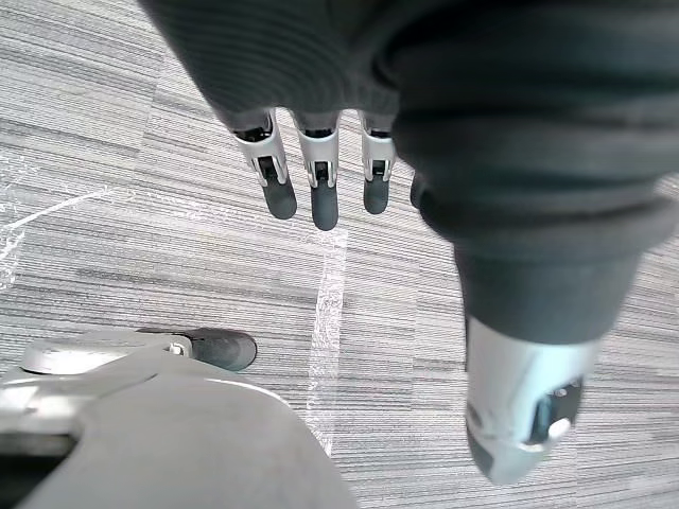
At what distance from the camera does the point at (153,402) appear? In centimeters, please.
12
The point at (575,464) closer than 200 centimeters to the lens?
Yes.
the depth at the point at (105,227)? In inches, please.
19
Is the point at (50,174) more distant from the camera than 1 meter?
No.
